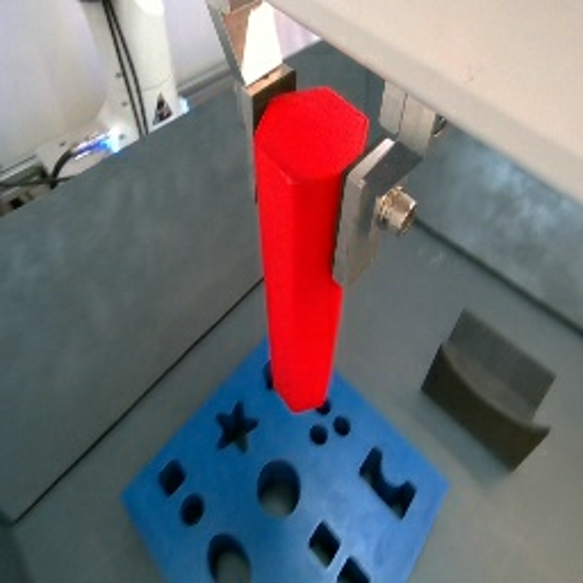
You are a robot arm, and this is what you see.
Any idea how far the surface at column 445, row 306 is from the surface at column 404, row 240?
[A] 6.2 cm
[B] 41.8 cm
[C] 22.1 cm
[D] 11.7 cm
D

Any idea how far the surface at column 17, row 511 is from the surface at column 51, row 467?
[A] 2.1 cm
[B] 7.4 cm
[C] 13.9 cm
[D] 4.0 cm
D

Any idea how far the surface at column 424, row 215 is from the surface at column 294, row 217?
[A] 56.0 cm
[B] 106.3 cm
A

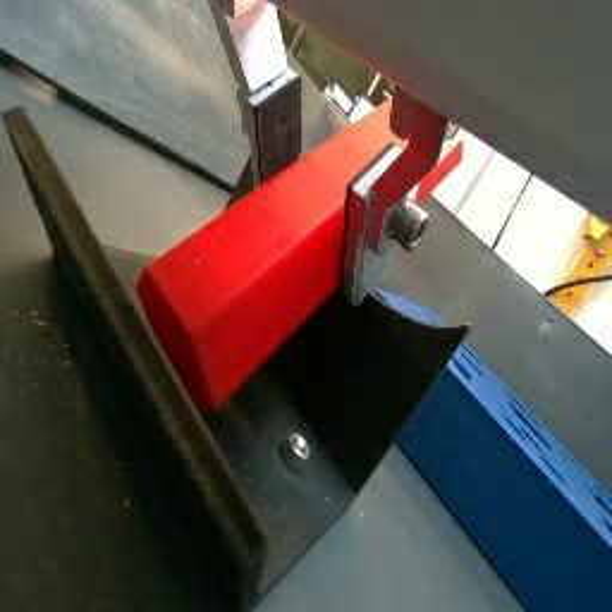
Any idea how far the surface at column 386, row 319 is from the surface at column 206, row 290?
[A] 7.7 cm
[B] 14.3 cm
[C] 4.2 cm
A

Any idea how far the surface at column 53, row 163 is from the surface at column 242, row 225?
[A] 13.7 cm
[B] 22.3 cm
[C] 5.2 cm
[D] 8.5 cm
C

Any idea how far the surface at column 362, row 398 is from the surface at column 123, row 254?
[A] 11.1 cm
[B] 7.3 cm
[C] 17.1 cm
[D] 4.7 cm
A

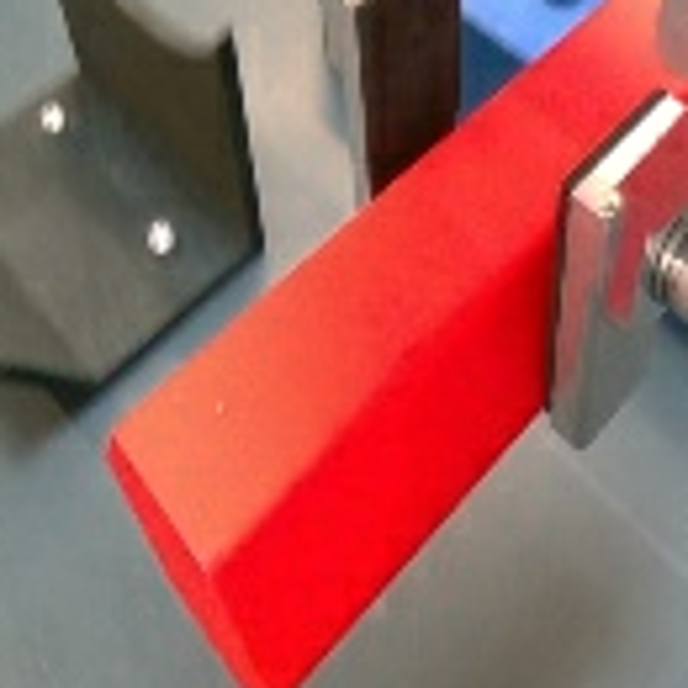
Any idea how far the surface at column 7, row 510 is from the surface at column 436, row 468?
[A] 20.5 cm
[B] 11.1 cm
A

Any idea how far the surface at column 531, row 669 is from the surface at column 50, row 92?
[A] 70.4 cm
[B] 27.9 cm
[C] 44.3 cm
B

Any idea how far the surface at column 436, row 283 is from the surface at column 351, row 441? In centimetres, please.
2.3 cm.

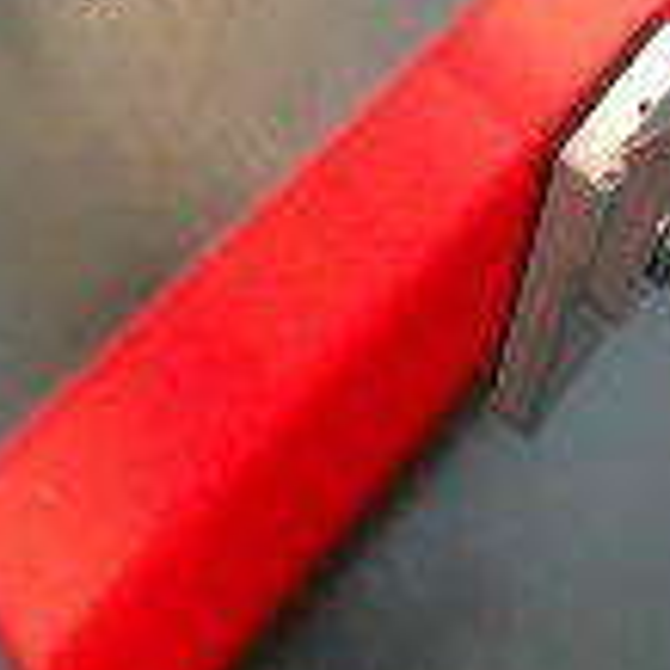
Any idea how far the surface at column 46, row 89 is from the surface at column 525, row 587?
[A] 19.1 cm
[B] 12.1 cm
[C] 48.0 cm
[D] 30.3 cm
B

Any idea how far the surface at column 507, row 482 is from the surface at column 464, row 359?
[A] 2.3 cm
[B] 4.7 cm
A

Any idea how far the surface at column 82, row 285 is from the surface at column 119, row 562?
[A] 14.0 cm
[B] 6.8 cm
B

